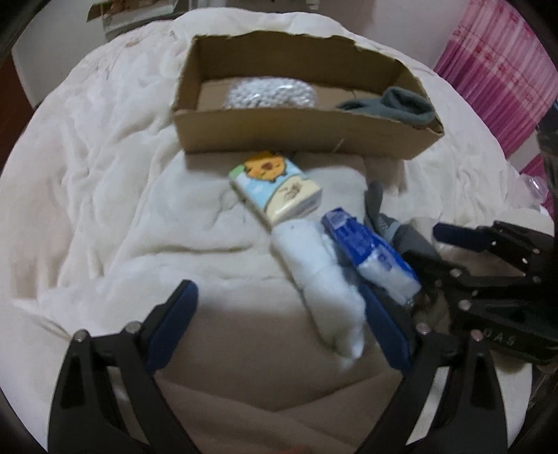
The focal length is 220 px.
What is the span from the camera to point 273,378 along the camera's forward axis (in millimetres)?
110

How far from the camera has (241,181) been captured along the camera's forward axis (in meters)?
0.16

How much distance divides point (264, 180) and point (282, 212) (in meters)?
0.03

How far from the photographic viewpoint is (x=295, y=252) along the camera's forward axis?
135 mm

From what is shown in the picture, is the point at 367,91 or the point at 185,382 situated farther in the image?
the point at 367,91

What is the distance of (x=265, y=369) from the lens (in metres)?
0.11

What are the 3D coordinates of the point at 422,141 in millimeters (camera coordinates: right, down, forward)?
(134, -85, 151)

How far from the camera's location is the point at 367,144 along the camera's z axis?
0.550ft

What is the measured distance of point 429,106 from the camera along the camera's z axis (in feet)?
0.44

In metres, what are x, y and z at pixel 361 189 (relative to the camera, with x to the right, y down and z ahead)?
(0.073, -0.038, 0.173)

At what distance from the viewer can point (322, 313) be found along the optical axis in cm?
11.7

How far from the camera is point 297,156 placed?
0.600ft

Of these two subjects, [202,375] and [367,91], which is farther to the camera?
[367,91]

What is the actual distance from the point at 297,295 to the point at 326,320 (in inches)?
1.07

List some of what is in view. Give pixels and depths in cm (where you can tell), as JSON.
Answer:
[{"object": "torn-edged brown cardboard box", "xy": [303, 134], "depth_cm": 15.8}, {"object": "bed", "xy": [87, 167]}, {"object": "white soft roll", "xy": [321, 279], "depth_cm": 12.3}]

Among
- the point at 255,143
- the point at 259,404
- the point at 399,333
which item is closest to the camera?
the point at 399,333

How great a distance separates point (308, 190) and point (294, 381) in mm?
129
